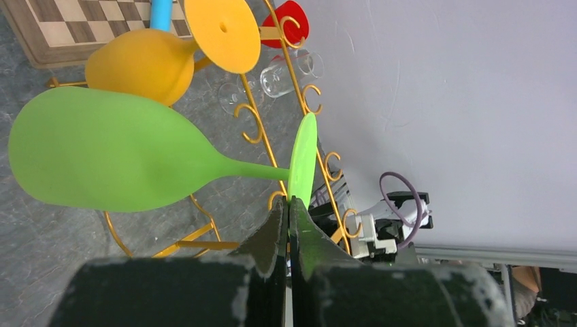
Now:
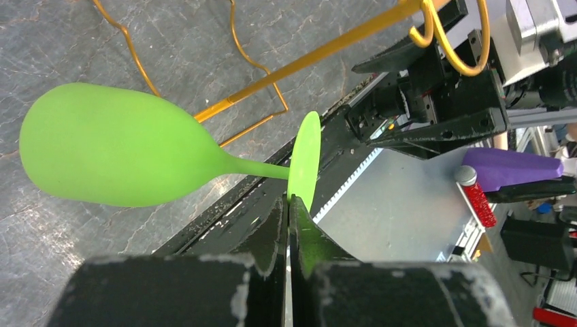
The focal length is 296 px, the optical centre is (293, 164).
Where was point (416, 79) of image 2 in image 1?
hidden
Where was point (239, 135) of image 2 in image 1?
hidden
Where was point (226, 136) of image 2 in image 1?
hidden
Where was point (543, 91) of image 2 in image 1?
hidden
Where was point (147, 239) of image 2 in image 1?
out of view
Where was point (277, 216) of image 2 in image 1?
on the gripper
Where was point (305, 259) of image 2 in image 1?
on the gripper
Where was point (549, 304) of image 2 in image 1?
out of view
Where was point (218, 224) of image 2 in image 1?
out of view
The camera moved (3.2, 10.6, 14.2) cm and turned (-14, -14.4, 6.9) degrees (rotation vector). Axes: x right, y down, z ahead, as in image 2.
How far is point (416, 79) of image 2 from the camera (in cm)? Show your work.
Match in image 1: hidden, so can't triangulate
Estimated depth ~ 34.5 cm
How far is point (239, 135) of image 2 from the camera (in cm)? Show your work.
Match in image 1: hidden, so can't triangulate
Estimated depth ~ 44.5 cm
